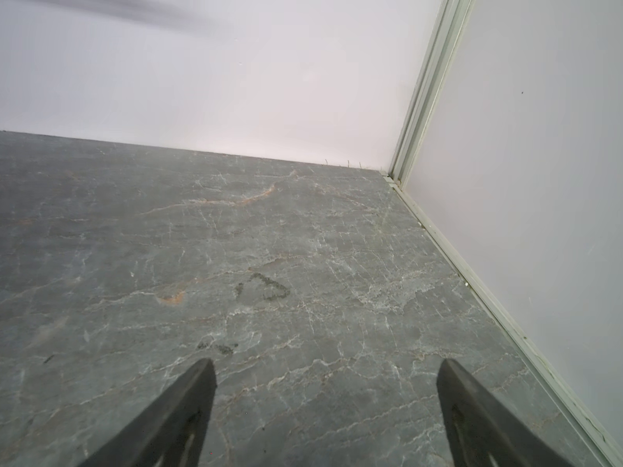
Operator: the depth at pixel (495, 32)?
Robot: roughly 0.353 meters
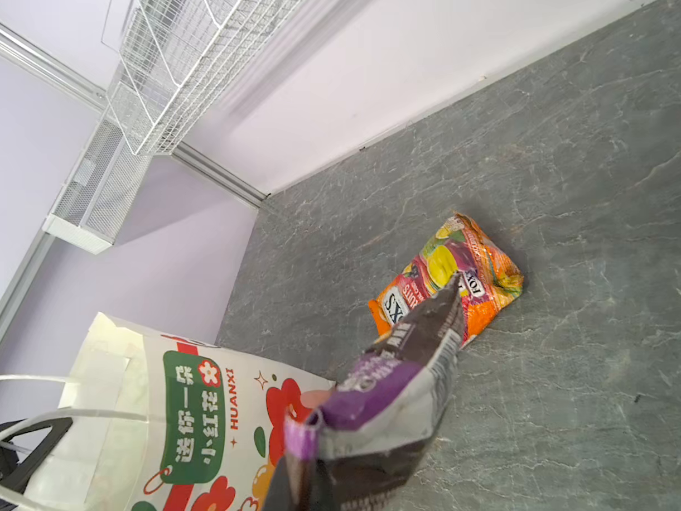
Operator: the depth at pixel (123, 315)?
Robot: roughly 0.741 meters
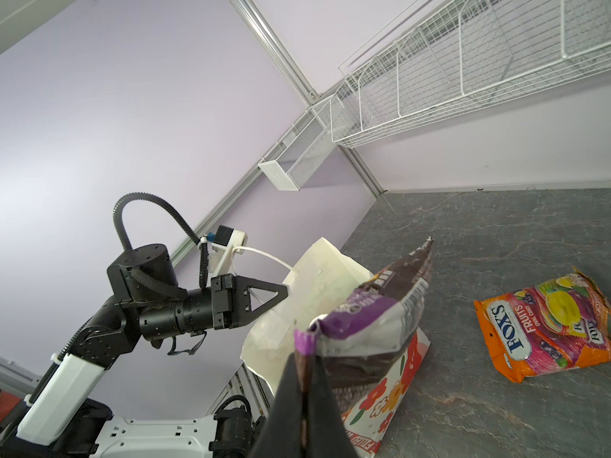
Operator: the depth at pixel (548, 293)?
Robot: roughly 0.385 meters
